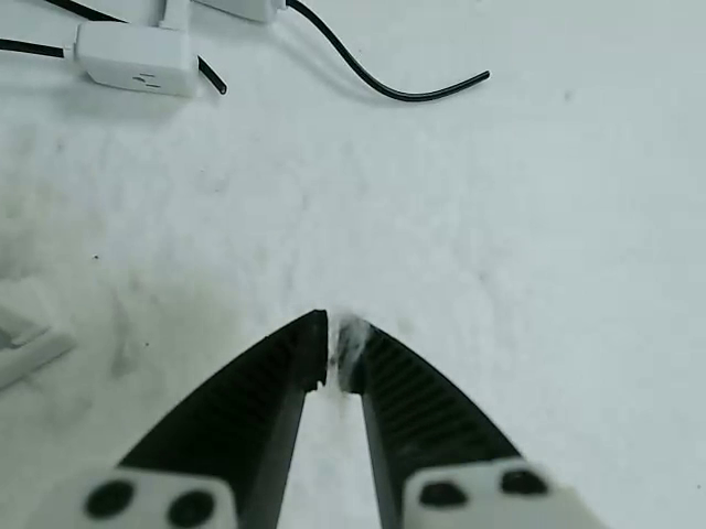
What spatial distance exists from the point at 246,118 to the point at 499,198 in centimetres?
13.4

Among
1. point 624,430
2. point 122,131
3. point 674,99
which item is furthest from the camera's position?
point 674,99

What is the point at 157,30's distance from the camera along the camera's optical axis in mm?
223

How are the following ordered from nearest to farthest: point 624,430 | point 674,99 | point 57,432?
point 57,432
point 624,430
point 674,99

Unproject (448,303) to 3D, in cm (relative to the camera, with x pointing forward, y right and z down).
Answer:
(23.2, 4.7, 2.1)

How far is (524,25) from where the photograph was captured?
29.8 centimetres

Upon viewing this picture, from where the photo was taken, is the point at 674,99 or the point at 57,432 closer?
the point at 57,432

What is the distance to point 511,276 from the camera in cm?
24.0

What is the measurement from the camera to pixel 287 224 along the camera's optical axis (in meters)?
0.24

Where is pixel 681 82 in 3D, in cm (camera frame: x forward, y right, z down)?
(29.6, 19.7, -10.4)

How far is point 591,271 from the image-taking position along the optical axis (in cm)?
24.5

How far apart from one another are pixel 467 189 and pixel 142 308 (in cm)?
16.4

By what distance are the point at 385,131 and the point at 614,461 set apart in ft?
0.61

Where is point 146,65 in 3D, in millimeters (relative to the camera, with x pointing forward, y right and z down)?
(222, -89, -85)

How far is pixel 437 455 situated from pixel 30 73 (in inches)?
10.70

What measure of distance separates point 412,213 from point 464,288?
0.04 m

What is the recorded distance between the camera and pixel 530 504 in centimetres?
7.3

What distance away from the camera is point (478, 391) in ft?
0.72

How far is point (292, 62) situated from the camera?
27.0cm

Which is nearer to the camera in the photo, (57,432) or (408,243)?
(57,432)

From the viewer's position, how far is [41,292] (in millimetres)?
214

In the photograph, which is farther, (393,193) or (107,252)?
(393,193)

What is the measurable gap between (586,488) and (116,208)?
0.782 feet
